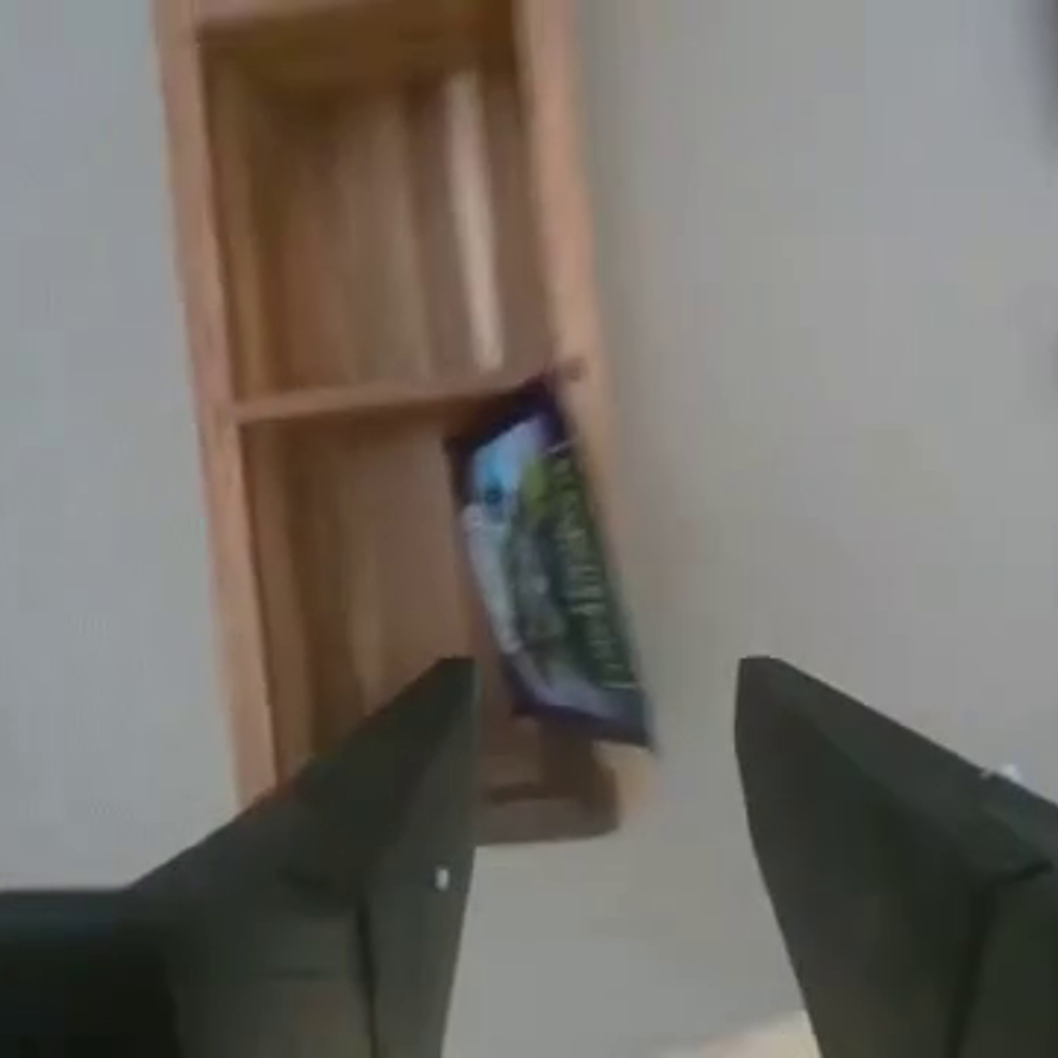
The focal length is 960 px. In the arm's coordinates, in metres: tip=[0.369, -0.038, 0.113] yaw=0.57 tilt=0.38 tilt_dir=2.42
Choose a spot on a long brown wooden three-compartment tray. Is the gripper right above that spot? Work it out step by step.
Long brown wooden three-compartment tray: at (374, 136)
Where the gripper would land: (623, 645)
Gap right in the picture ≈ -0.058 m
Gap up in the picture ≈ 0.111 m
Picture right, in the arm's axes = (cos(yaw), sin(yaw)) = (cos(0.57), sin(0.57)) = (0.842, 0.540)
Picture up, in the arm's axes = (-sin(yaw), cos(yaw)) = (-0.540, 0.842)
Move = gap right × picture right + gap up × picture up = -0.058 × (0.842, 0.540) + 0.111 × (-0.540, 0.842) = (-0.109, 0.062) m
Goal = tip + move = (0.369, -0.038) + (-0.109, 0.062) = (0.260, 0.024) m
Distance to move = √((-0.109)² + 0.062²) = 0.125 m
Lined up (within 0.02 m)? 0.125 ≥ 0.02, so no
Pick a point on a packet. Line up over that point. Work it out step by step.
Packet: at (530, 530)
Where the gripper would land: (623, 645)
Gap right in the picture ≈ -0.017 m
Gap up in the picture ≈ 0.019 m
Picture right, in the arm's axes = (cos(yaw), sin(yaw)) = (cos(0.57), sin(0.57)) = (0.842, 0.540)
Picture up, in the arm's axes = (-sin(yaw), cos(yaw)) = (-0.540, 0.842)
Move = gap right × picture right + gap up × picture up = -0.017 × (0.842, 0.540) + 0.019 × (-0.540, 0.842) = (-0.025, 0.007) m
Goal = tip + move = (0.369, -0.038) + (-0.025, 0.007) = (0.344, -0.031) m
Distance to move = √((-0.025)² + 0.007²) = 0.026 m
Lined up before the move (within 0.02 m)? 0.026 ≥ 0.02, so no
